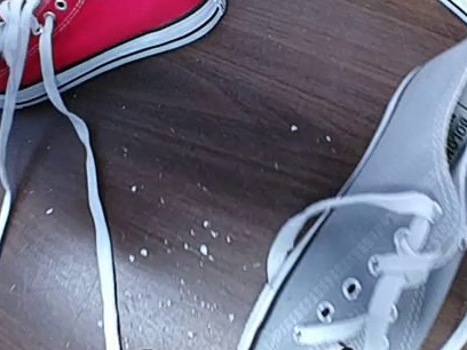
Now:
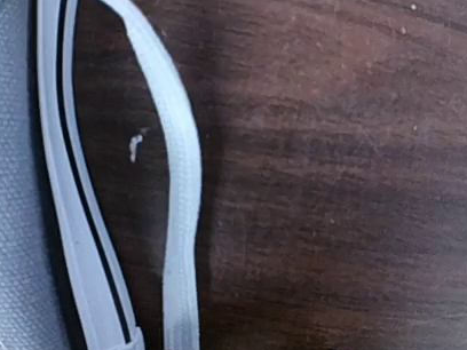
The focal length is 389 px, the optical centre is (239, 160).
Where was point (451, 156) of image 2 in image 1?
out of view
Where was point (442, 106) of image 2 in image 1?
out of view
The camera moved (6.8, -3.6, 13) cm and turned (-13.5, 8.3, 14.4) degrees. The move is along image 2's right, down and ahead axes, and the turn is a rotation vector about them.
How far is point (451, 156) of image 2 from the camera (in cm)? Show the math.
Same point in image 1: out of view, so can't triangulate
Estimated depth ~ 8.6 cm
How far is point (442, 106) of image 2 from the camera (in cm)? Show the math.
Same point in image 1: out of view, so can't triangulate
Estimated depth ~ 8.5 cm
